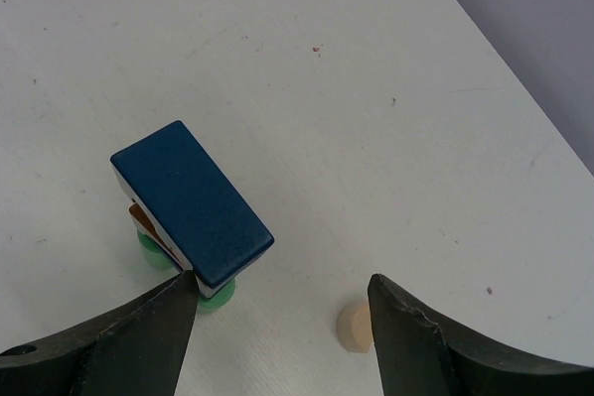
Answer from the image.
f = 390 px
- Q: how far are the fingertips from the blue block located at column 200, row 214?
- 0.040 m
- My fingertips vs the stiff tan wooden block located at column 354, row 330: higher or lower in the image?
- Higher
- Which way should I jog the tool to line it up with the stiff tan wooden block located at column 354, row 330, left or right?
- Right
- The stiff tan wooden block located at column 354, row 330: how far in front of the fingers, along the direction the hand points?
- 0.050 m
